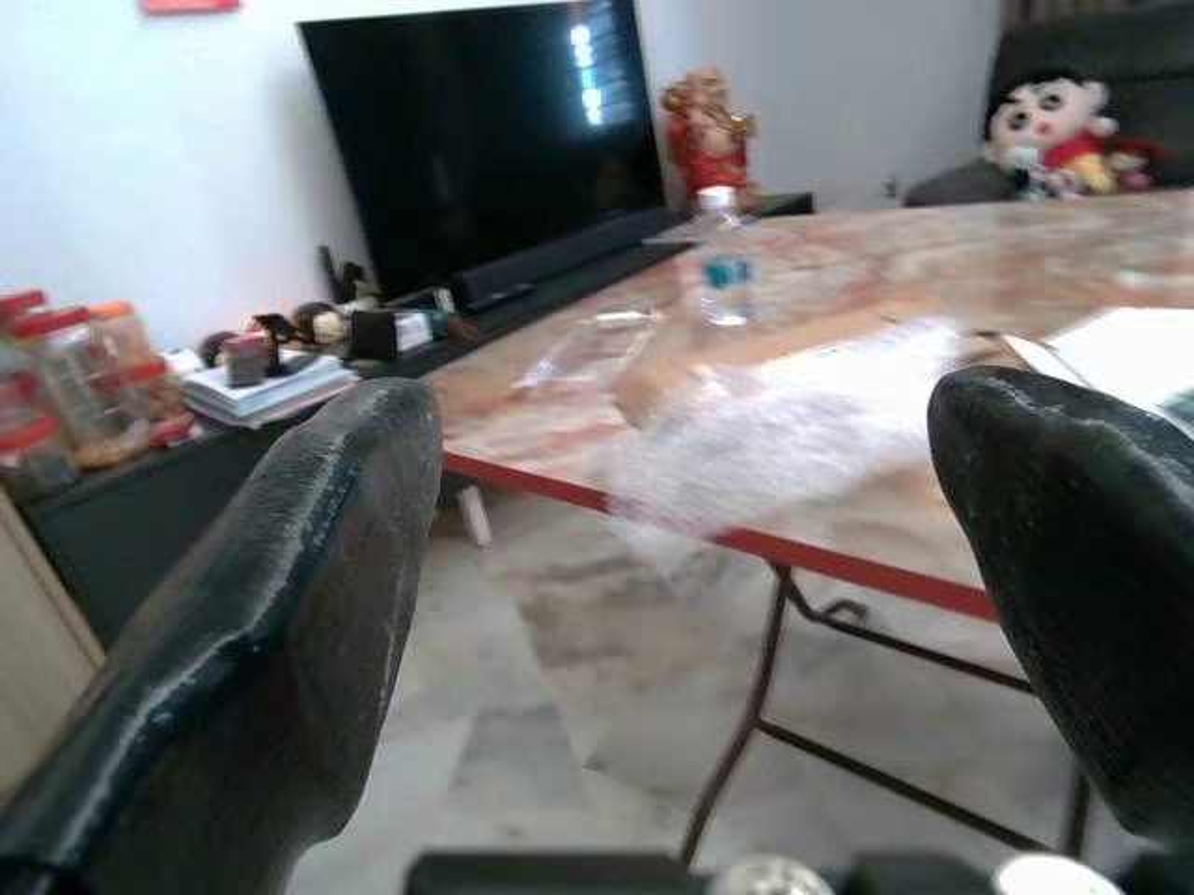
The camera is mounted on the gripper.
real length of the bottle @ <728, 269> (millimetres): 135
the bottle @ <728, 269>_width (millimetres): 45
